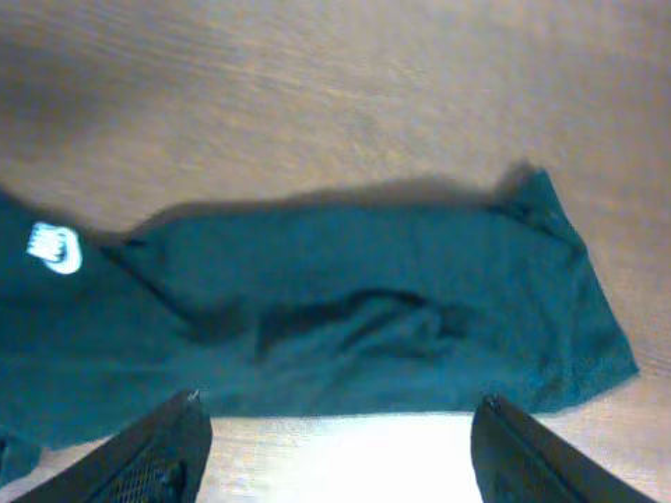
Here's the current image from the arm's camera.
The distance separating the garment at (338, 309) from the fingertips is 20.6 cm.
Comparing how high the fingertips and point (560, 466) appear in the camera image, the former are higher.
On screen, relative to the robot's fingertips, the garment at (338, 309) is higher.
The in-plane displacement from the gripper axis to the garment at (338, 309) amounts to 0.2 cm to the left and 8.9 cm down.
